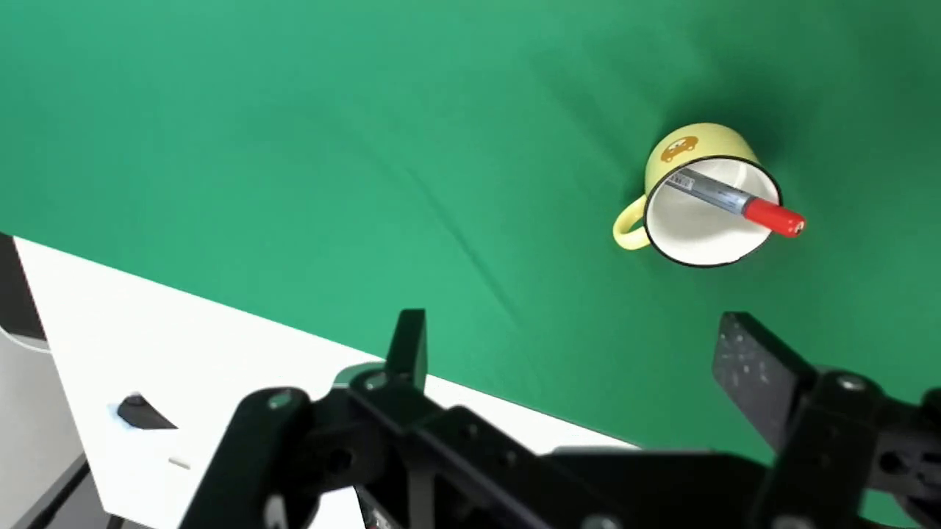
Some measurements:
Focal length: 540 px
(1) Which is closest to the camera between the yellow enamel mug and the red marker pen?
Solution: The red marker pen
